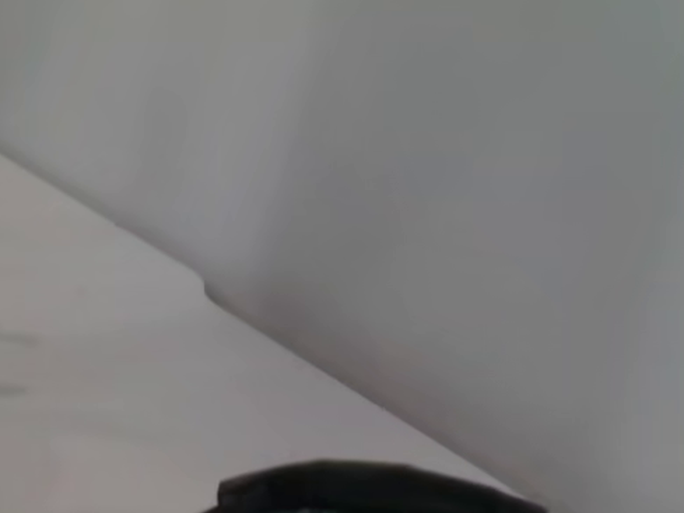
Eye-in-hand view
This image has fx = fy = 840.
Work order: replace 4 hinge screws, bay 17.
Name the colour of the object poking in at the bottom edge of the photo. It is black.
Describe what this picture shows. It is a blurry close view of a smooth grey surface meeting a paler one along a slanting edge with a small notch, with part of a dark curved object at the bottom.
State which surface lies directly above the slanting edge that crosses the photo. A smooth grey surface lies above the slanting edge.
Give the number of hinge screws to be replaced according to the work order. The work order calls for 4 hinge screws to be replaced.
Pixel (21,316) and the spot at (523,162): distance? A rough figure will do. Use a full sentence. Between pixel (21,316) and the spot at (523,162), the distance is 33 cm.
